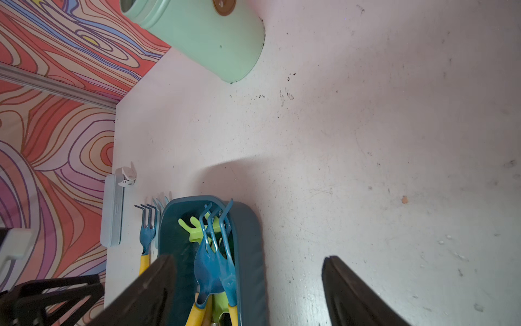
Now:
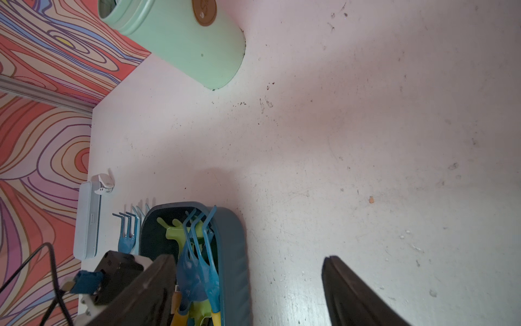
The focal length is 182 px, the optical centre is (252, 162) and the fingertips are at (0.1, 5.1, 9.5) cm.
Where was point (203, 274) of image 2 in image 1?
[220, 267]
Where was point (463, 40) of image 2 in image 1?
out of view
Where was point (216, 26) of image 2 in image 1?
[235, 15]
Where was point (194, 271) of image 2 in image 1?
[212, 264]
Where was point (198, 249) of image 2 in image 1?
[215, 243]
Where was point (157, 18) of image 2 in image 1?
[176, 9]
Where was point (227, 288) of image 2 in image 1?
[243, 283]
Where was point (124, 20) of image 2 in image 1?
[145, 13]
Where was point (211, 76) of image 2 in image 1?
[229, 69]
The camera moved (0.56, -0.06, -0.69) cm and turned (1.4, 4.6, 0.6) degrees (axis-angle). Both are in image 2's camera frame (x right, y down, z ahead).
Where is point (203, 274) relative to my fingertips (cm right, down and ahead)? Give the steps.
Match in image 1: (220, 267)
Lens distortion: small
Without the rotation = (220, 267) rotated by (-1.4, -4.6, -0.6) degrees = (205, 275)
Shift in x = 205 - 203 = 2 px, too small to triangulate
Depth ≈ 22.7 cm
Right of the camera ≈ -6.0 cm
Down from the camera ≈ 12.9 cm
Offset = (right, down, depth) - fingertips = (-6.0, 12.9, 22.7) - (0.1, 5.1, 9.5) = (-6.1, 7.8, 13.2) cm
Between the fingers? no
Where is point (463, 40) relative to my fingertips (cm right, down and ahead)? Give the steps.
Match in image 1: out of view, so can't triangulate
Depth ≈ 15.6 cm
Right of the camera ≈ 18.1 cm
Down from the camera ≈ -9.8 cm
Offset = (right, down, depth) - fingertips = (18.1, -9.8, 15.6) - (0.1, 5.1, 9.5) = (18.0, -14.9, 6.1) cm
Between the fingers? no
